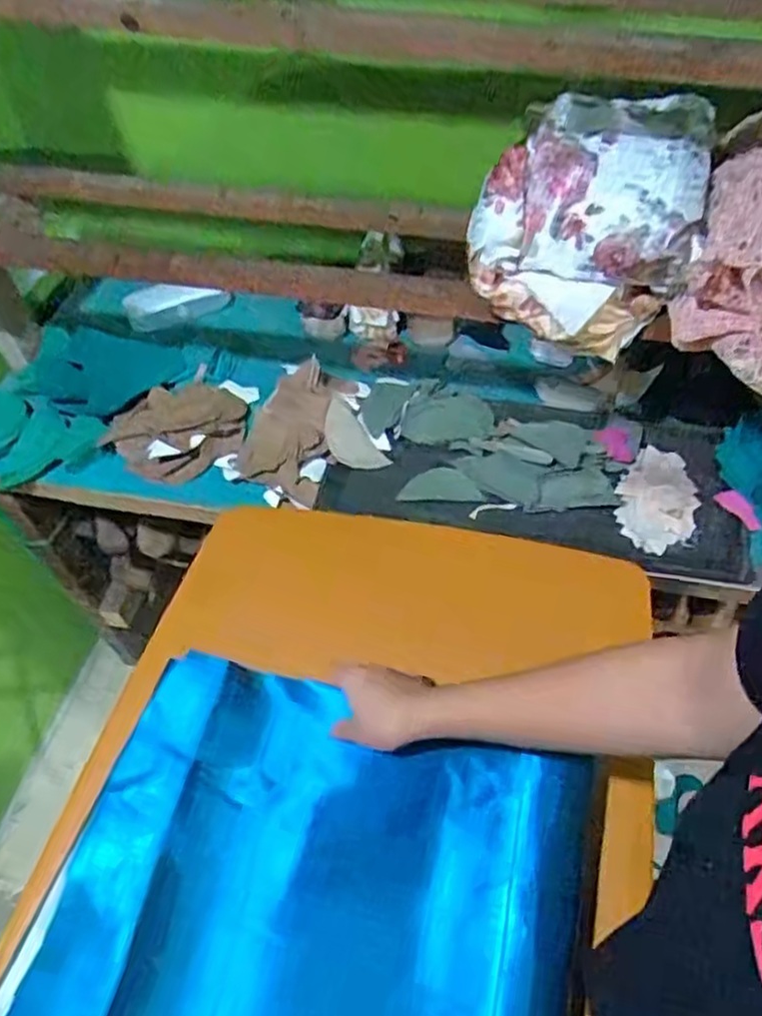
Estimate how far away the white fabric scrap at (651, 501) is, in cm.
89.5
